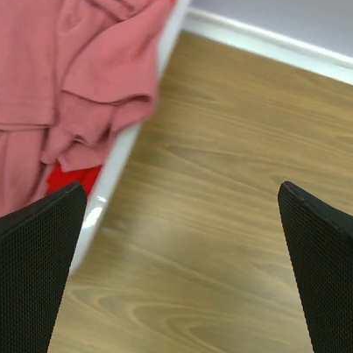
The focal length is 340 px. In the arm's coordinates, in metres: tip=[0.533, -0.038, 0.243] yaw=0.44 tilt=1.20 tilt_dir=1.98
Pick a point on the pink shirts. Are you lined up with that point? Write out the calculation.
Pink shirts: at (17, 55)
Spot straight below the gripper: (173, 232)
Error right in the image: about -0.124 m
Error up in the image: about 0.124 m
Image right, in the arm's axes = (cos(yaw), sin(yaw)) = (cos(0.44), sin(0.44)) = (0.905, 0.426)
Image up, in the arm's axes = (-sin(yaw), cos(yaw)) = (-0.426, 0.905)
Move = error right * image right + error up * image up = -0.124 * (0.905, 0.426) + 0.124 * (-0.426, 0.905) = (-0.165, 0.059) m
New position = tip + move = (0.533, -0.038) + (-0.165, 0.059) = (0.368, 0.021) m
Length of the move = sqrt((-0.165)^2 + 0.059^2) = 0.175 m
Lined up (within 0.02 m)? 0.175 >= 0.02, so no
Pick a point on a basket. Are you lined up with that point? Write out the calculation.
Basket: at (116, 162)
Spot straight below the gripper: (173, 232)
Error right in the image: about -0.046 m
Error up in the image: about 0.044 m
Image right, in the arm's axes = (cos(yaw), sin(yaw)) = (cos(0.44), sin(0.44)) = (0.905, 0.426)
Image up, in the arm's axes = (-sin(yaw), cos(yaw)) = (-0.426, 0.905)
Move = error right * image right + error up * image up = -0.046 * (0.905, 0.426) + 0.044 * (-0.426, 0.905) = (-0.060, 0.020) m
New position = tip + move = (0.533, -0.038) + (-0.060, 0.020) = (0.473, -0.018) m
Length of the move = sqrt((-0.060)^2 + 0.020^2) = 0.063 m
Lined up (within 0.02 m)? 0.063 >= 0.02, so no
